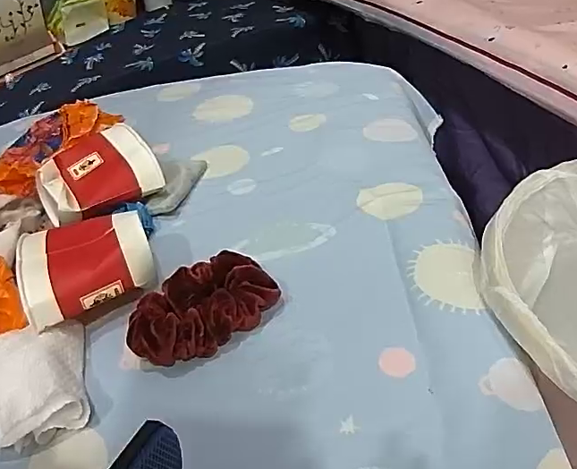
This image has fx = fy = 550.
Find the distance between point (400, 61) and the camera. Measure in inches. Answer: 36.0 in
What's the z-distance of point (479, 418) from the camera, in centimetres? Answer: 24.8 cm
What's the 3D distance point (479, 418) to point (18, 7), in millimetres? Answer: 1093 mm
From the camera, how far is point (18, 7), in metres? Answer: 0.946 m
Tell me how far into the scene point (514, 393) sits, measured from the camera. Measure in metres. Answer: 0.253 m
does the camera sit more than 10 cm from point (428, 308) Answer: yes
